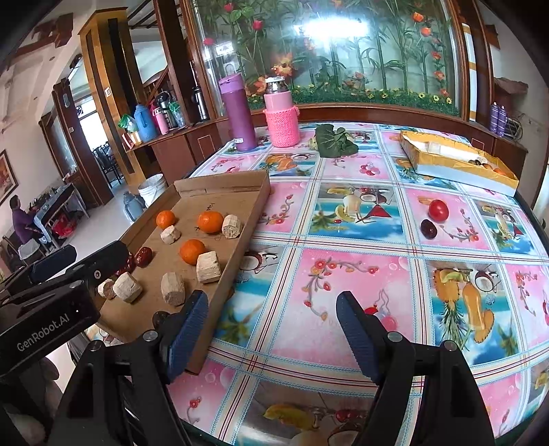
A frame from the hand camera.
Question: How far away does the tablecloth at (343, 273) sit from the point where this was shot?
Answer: 20.4 cm

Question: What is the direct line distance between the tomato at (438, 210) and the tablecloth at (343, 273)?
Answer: 16.7 cm

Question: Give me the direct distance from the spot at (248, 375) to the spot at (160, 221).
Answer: 26.7 cm

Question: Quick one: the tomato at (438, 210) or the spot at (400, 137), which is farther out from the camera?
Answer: The spot at (400, 137)

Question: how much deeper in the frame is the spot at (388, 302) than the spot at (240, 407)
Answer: 4.5 cm

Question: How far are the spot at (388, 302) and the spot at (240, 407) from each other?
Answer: 15.7 cm

